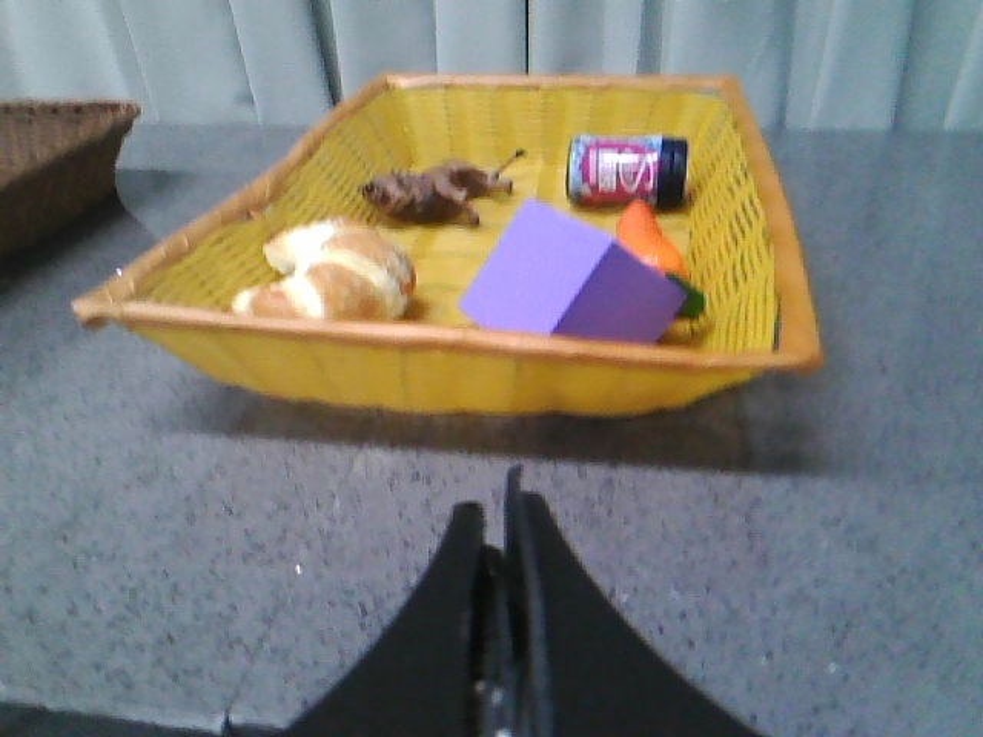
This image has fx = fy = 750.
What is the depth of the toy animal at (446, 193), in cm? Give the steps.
Actual size ≈ 3.9 cm
Edge pixels: (442, 165), (451, 221)
Apparent size = √((451 - 442)² + (221 - 165)²) = 57 px
Depth = focal length · actual size / apparent size = 750 · 3.9 / 57 = 51.3 cm
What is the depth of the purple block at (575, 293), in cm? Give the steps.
Actual size ≈ 8.2 cm
Edge pixels: (490, 254), (661, 334)
Apparent size = √((661 - 490)² + (334 - 254)²) = 189 px
Depth = focal length · actual size / apparent size = 750 · 8.2 / 189 = 32.5 cm
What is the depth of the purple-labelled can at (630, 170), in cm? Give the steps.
Actual size ≈ 7.8 cm
Edge pixels: (567, 168), (687, 172)
Apparent size = √((687 - 567)² + (172 - 168)²) = 120 px
Depth = focal length · actual size / apparent size = 750 · 7.8 / 120 = 48.8 cm
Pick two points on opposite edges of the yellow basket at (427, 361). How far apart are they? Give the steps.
Actual size ≈ 29.7 cm
Edge pixels: (162, 241), (799, 247)
Apparent size = √((799 - 162)² + (247 - 241)²) = 637 px
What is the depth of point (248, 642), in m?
0.25
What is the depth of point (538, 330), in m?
0.30
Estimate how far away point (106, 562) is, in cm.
28.4
